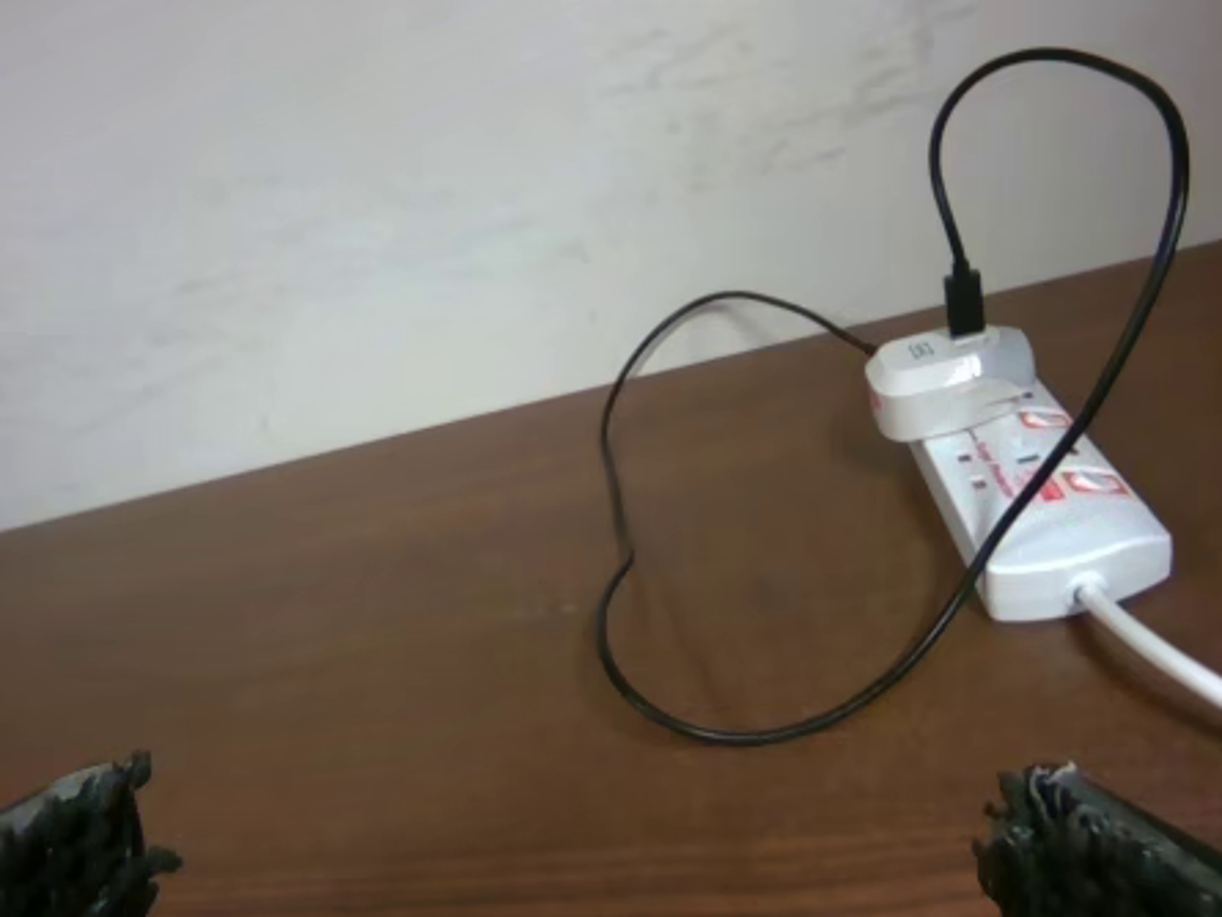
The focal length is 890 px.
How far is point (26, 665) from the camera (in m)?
0.527
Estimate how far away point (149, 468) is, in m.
0.696
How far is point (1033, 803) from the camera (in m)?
0.088
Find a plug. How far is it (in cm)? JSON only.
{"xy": [951, 382], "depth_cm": 38.5}
